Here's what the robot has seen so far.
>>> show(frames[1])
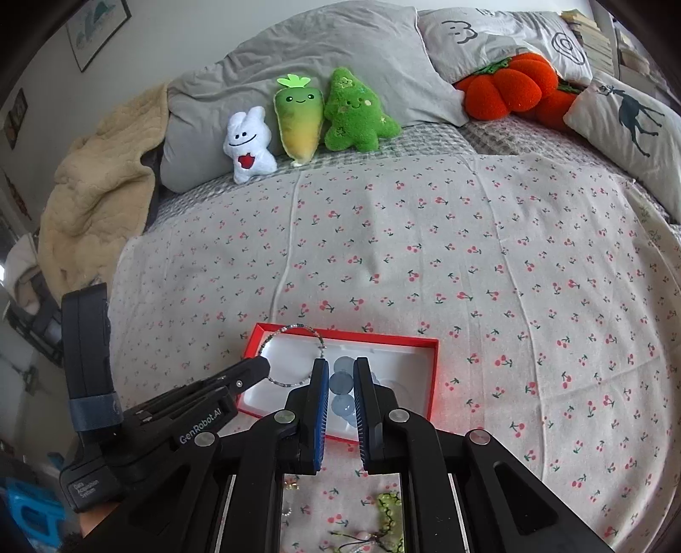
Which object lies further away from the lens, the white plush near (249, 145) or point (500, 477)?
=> the white plush near (249, 145)
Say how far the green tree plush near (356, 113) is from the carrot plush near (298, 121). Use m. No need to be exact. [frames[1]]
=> 0.12 metres
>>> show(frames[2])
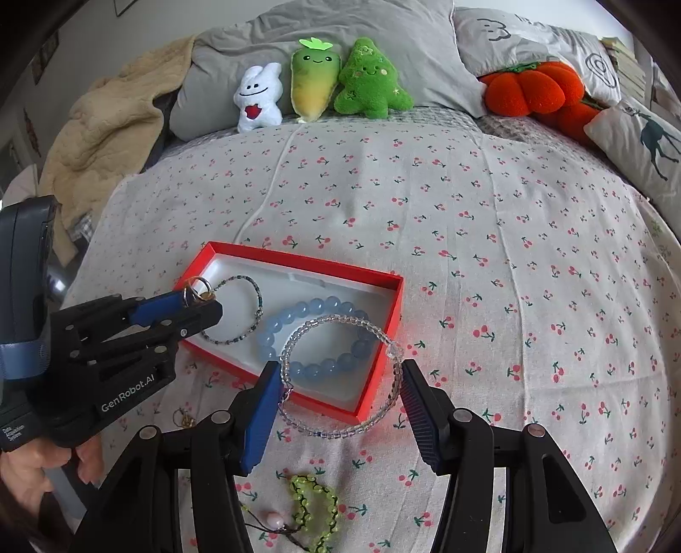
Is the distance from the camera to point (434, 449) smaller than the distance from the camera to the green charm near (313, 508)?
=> yes
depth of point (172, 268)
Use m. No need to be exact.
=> 0.28 metres
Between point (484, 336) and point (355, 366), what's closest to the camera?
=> point (355, 366)
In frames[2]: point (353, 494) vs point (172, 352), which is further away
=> point (353, 494)
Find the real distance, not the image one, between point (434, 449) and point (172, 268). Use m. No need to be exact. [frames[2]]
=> 0.33 metres
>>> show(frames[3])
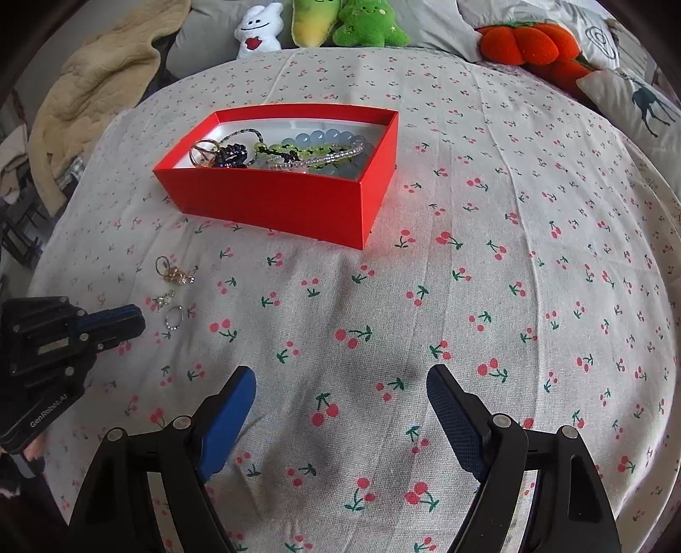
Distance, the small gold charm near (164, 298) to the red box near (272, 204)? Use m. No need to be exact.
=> 0.11 metres
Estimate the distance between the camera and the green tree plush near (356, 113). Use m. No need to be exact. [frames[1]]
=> 0.43 metres
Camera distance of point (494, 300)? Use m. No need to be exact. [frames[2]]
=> 0.20 metres
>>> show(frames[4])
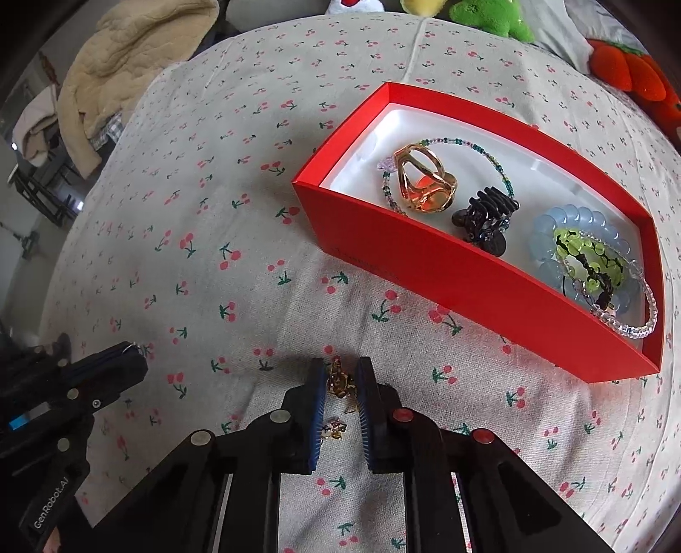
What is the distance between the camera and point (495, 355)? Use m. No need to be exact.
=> 0.11 metres
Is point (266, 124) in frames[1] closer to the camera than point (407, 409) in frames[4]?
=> no
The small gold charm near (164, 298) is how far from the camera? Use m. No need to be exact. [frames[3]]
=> 0.16 metres
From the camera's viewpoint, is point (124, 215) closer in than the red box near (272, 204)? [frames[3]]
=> no
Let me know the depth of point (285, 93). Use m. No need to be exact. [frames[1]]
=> 0.42 metres
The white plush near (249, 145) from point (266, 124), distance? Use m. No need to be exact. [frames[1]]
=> 0.07 metres
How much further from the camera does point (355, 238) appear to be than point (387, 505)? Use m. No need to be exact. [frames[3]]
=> 0.06 metres
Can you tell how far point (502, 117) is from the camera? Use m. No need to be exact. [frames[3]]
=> 0.23 metres
